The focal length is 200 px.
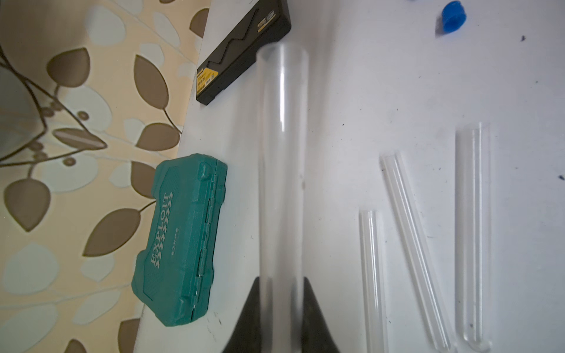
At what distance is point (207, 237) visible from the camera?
299mm

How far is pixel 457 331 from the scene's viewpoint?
0.464 ft

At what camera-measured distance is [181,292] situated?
0.897 ft

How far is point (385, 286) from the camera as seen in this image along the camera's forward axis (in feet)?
0.567

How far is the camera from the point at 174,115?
518mm

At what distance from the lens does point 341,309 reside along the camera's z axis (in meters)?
0.191

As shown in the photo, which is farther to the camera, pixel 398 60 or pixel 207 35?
pixel 207 35

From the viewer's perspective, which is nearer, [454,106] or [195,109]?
[454,106]

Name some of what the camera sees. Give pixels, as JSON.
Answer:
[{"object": "clear test tube", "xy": [283, 153]}]

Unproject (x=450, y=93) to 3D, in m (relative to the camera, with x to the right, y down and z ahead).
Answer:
(0.147, -0.067, 0.172)

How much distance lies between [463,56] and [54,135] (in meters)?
0.607

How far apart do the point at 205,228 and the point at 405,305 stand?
258 mm

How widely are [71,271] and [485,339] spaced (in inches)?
23.63

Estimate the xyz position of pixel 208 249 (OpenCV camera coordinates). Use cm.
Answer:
(-11.3, 10.5, 30.3)

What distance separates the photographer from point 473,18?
0.173 metres

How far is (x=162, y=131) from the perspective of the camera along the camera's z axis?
0.496m

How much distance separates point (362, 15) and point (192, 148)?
38.6cm
